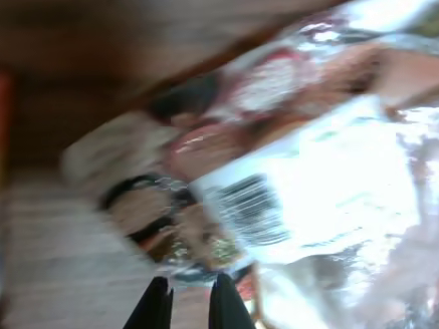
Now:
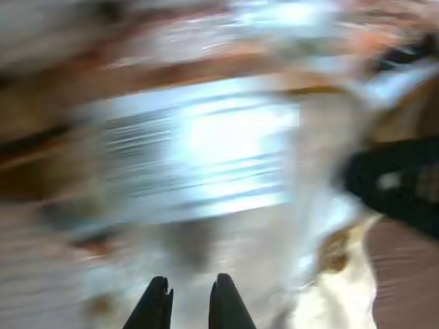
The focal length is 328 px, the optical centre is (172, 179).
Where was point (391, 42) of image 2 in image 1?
out of view
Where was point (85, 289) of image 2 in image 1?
hidden
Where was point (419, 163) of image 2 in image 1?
moved
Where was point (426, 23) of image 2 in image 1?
out of view
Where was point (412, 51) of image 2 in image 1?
out of view
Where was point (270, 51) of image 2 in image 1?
out of view
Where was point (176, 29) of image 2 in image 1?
out of view
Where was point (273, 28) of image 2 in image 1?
out of view
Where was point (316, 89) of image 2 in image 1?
out of view
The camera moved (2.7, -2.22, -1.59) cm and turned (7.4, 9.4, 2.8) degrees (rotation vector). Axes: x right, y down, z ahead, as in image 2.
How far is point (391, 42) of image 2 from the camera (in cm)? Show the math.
In image 1: out of view, so can't triangulate
Depth ≈ 14.3 cm
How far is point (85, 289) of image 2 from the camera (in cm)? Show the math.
In image 1: hidden, so can't triangulate
Depth ≈ 12.7 cm
